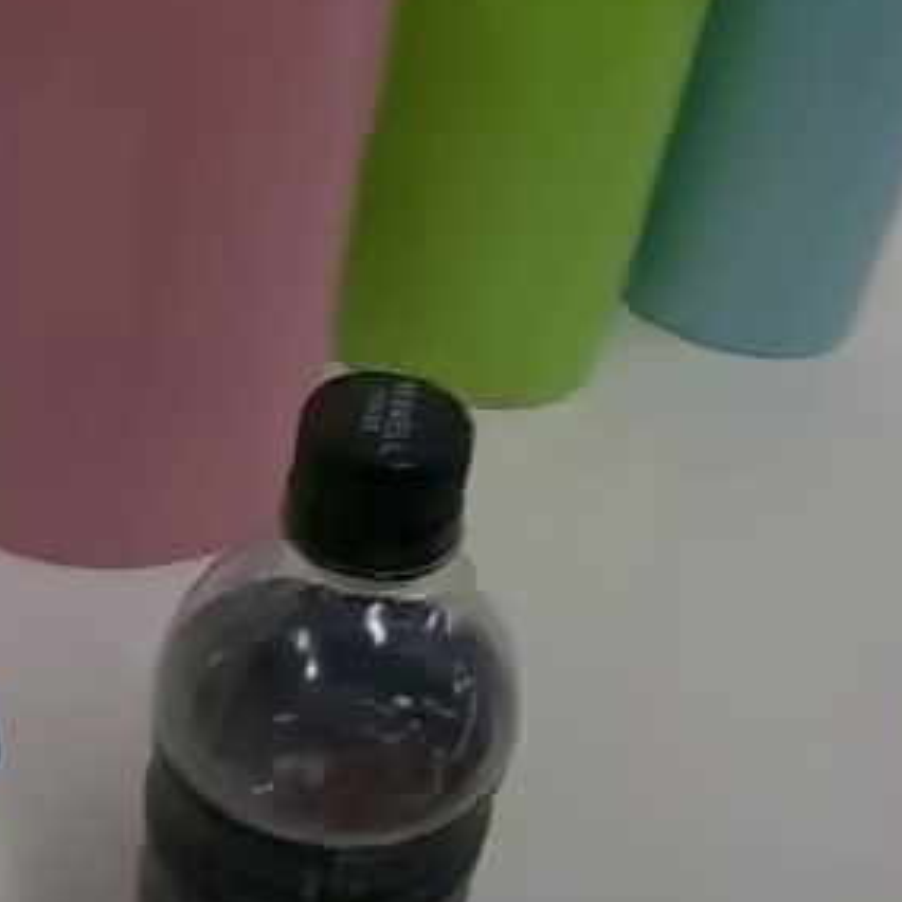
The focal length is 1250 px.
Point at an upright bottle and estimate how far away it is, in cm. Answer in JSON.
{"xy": [319, 814], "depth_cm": 20.9}
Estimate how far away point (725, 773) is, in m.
0.395
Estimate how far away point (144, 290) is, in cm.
37.7
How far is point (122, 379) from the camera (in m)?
0.392
